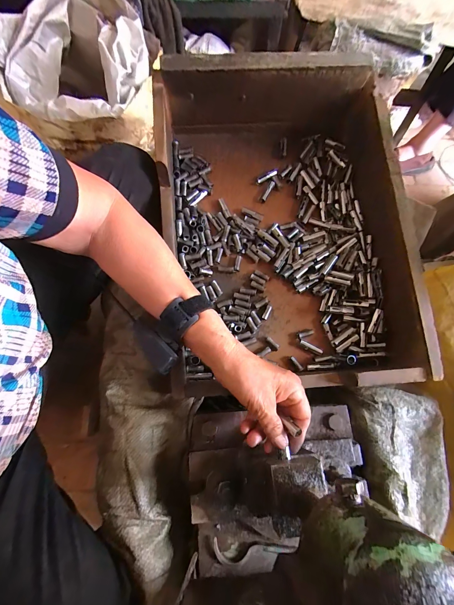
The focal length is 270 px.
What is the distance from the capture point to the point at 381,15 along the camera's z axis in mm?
836

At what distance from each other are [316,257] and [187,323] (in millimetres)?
247

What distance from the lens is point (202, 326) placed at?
287 mm

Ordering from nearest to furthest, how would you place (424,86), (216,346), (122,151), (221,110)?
1. (216,346)
2. (122,151)
3. (221,110)
4. (424,86)

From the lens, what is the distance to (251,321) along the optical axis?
16.19 inches

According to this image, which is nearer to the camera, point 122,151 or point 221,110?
point 122,151

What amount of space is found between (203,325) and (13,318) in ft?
0.636

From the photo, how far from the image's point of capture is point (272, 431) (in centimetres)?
27.5

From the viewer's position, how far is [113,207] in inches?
11.69

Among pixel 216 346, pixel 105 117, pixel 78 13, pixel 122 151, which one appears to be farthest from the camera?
pixel 78 13

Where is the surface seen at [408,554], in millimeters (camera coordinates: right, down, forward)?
(79, 110, 109)

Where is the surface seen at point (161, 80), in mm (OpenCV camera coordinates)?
(-96, -319, 408)

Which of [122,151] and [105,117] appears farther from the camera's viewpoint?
[105,117]

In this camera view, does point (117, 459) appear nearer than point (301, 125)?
Yes

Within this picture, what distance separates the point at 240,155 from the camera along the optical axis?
50.4 centimetres

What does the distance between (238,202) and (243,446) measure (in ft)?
1.259

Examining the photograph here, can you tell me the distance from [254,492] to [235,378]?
0.478 ft

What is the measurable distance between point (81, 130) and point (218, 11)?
1.873 feet

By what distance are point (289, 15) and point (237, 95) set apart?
65.4cm

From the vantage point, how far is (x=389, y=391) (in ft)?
1.230

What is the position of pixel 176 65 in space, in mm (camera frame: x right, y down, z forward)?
(-71, -323, 389)

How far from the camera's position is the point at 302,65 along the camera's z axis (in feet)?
1.366

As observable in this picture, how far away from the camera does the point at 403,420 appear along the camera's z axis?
1.170ft
